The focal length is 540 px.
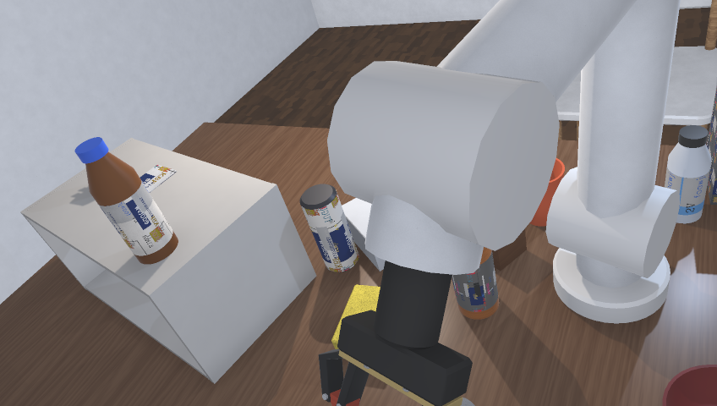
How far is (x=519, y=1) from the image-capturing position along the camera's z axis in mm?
352

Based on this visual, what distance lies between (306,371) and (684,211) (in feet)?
1.743

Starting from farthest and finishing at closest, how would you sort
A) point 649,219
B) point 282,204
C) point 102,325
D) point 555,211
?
point 102,325, point 282,204, point 555,211, point 649,219

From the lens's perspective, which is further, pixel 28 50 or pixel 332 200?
pixel 28 50

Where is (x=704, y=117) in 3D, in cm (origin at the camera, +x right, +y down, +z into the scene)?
(92.7, -22.8, 144.4)

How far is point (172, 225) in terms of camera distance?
27.41 inches

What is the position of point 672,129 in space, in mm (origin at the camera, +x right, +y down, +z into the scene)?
(1249, -291, 2145)

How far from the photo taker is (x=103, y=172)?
22.56 inches

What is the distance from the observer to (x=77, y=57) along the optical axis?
249.3 centimetres

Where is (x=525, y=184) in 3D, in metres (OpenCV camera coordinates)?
(0.099, -0.011, 0.319)

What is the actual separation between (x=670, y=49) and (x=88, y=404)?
803 mm

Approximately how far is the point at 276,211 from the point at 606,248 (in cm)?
40.2

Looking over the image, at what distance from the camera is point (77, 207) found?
0.795 m

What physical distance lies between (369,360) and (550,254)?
0.451m

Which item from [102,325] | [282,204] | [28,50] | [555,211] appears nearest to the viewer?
[555,211]

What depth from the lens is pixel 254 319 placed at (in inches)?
28.97

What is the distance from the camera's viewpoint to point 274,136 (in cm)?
118.4

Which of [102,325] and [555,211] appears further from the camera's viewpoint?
[102,325]

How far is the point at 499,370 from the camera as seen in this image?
620 millimetres

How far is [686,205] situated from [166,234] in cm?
65.5

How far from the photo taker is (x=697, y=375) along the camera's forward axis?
538 mm

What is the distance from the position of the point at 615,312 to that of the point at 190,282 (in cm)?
49.2

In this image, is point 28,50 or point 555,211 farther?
point 28,50
